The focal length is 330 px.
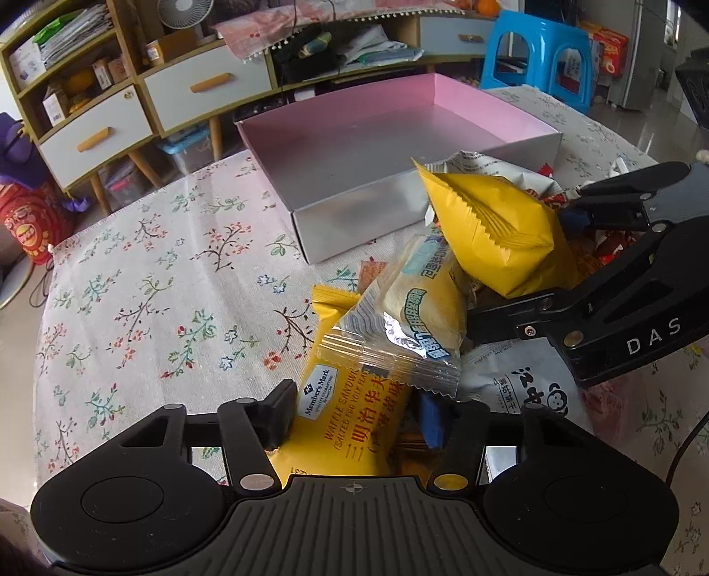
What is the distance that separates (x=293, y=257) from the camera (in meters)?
0.23

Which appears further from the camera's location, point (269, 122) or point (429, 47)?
point (429, 47)

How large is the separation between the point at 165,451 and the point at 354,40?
124.3 centimetres

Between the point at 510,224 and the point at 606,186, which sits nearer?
the point at 510,224

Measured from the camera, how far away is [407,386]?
122 mm

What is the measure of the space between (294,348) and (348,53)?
110.9 cm

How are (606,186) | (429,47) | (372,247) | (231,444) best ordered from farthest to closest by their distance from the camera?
(429,47) > (372,247) > (606,186) > (231,444)

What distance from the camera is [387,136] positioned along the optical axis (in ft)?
1.04

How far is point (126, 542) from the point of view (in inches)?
1.37

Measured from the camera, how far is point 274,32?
703mm

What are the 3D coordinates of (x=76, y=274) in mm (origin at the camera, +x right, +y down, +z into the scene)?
(-292, -33, 255)

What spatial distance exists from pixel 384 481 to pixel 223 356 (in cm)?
15.3

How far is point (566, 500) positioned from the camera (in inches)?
1.83

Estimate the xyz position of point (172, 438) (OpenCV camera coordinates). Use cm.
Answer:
(-4.8, 3.5, 7.2)

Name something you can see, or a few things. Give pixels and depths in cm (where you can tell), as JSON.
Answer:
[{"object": "pink-lined silver box", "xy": [355, 208], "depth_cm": 19.8}, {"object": "blue stool", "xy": [541, 49]}, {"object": "clear-wrapped cake packet", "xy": [412, 319]}, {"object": "grey-white monkey-print packet", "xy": [523, 381], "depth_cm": 12.6}, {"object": "yellow waffle sandwich packet", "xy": [350, 426], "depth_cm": 11.2}]

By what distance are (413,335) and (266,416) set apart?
0.06m

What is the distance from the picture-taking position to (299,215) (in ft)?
0.60

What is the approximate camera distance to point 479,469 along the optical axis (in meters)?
0.06
